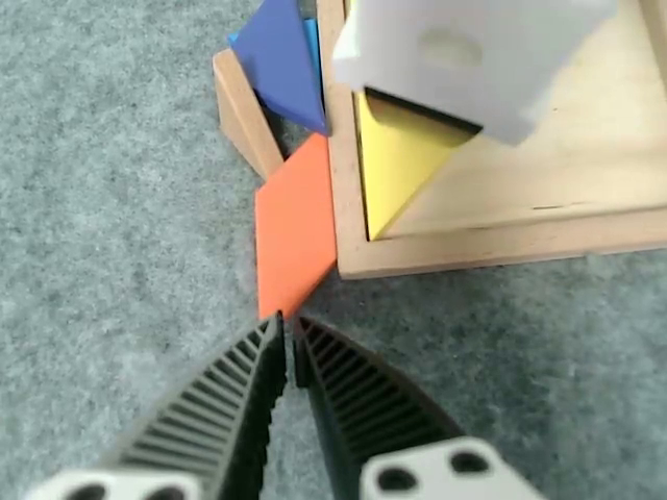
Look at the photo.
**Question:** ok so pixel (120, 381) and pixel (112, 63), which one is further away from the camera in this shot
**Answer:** pixel (112, 63)

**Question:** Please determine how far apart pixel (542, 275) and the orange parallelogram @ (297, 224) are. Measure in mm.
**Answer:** 71

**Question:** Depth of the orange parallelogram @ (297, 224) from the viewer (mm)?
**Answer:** 139

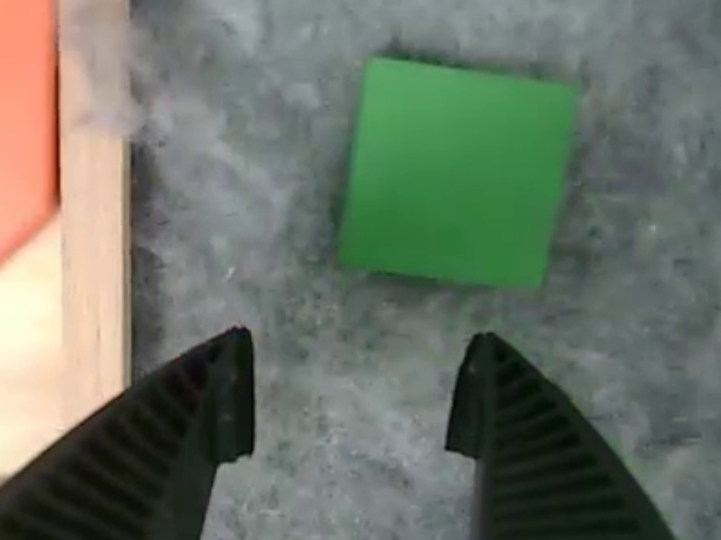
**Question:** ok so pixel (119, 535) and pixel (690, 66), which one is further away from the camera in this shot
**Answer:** pixel (690, 66)

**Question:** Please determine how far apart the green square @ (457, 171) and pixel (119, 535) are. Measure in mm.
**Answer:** 86

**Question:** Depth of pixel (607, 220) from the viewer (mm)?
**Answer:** 162

